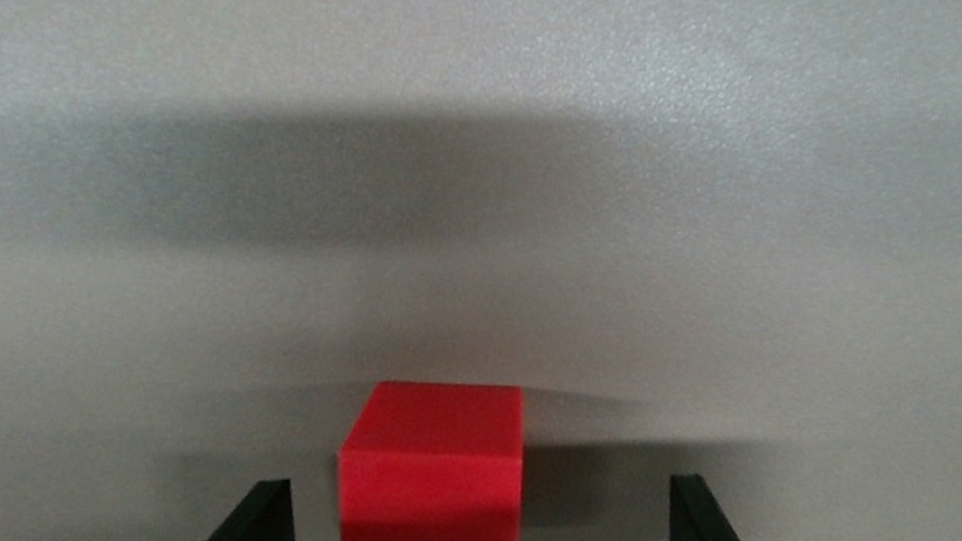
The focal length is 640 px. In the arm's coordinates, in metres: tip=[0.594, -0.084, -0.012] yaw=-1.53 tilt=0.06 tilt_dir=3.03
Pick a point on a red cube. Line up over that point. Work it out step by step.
Red cube: at (433, 495)
Spot straight below the gripper: (482, 488)
Gap right in the picture ~ -0.006 m
Gap up in the picture ~ 0.022 m
Picture right, in the arm's axes = (cos(yaw), sin(yaw)) = (cos(-1.53), sin(-1.53)) = (0.041, -0.999)
Picture up, in the arm's axes = (-sin(yaw), cos(yaw)) = (0.999, 0.041)
Move = gap right * picture right + gap up * picture up = -0.006 * (0.041, -0.999) + 0.022 * (0.999, 0.041) = (0.022, 0.007) m
Target = tip + move = (0.594, -0.084) + (0.022, 0.007) = (0.616, -0.077) m
Distance to move = sqrt(0.022**2 + 0.007**2) = 0.023 m
Lined up before the move (within 0.02 m)? 0.023 >= 0.02, so no
